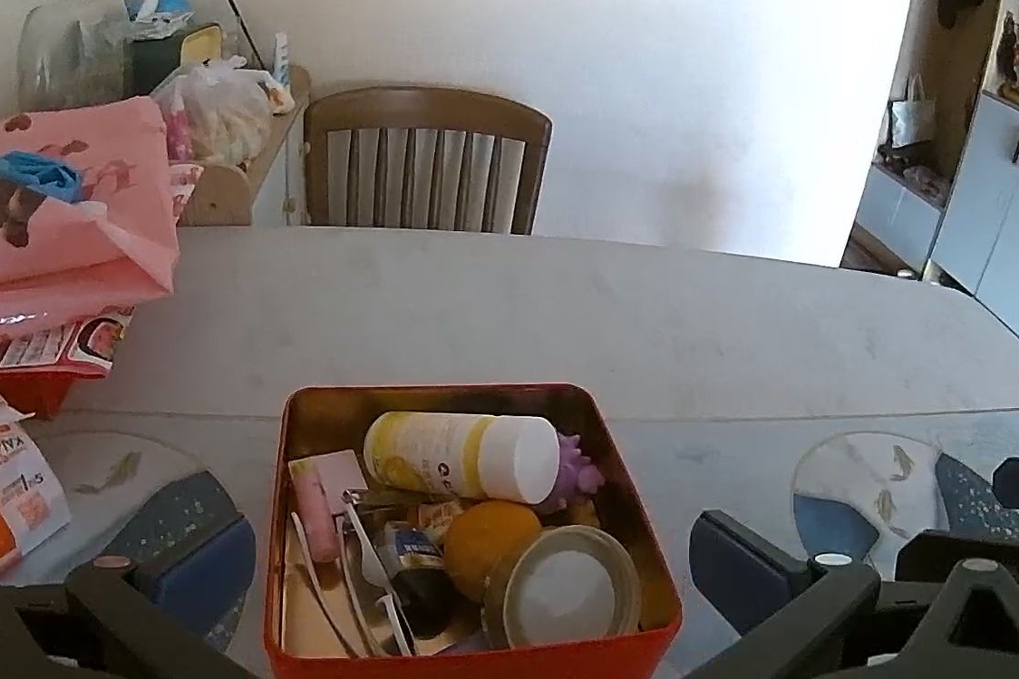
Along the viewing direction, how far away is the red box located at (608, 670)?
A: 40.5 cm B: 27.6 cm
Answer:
B
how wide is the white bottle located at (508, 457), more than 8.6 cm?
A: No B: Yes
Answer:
A
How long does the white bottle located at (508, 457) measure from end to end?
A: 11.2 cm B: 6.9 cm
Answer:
A
